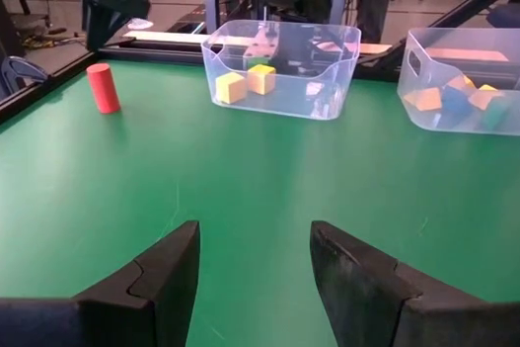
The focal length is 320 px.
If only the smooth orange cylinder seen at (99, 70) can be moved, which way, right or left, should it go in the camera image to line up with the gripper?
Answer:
Right
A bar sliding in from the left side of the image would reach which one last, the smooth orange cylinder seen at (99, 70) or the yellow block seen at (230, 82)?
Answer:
The yellow block
